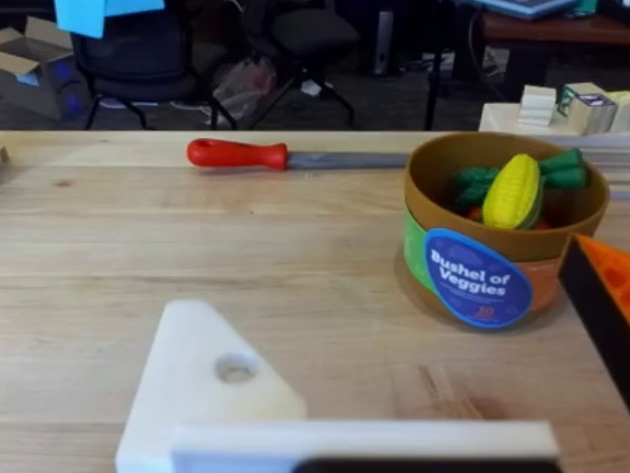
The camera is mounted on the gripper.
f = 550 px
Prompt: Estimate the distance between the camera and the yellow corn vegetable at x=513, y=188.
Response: 0.366 m

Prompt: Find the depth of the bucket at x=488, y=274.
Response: 0.358 m

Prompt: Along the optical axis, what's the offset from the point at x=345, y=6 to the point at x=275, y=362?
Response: -2.646 m

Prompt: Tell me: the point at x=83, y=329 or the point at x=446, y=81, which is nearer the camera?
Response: the point at x=83, y=329

